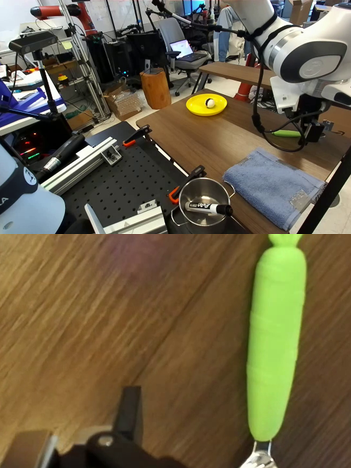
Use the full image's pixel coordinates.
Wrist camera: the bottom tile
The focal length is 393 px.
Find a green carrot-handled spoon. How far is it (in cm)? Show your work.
Pixel: (272, 352)
Opposite edges: (248, 352), (296, 358)
Size in the image = sqrt((296 - 248)^2 + (358 - 352)^2) = 48 px
Physical size ≈ 2.2 cm
Distance from the camera = focal length * physical size / size in the image = 393 * 2.2 / 48 = 18.0 cm
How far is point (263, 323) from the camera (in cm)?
16.5
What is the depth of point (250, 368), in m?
0.17
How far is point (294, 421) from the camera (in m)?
0.20
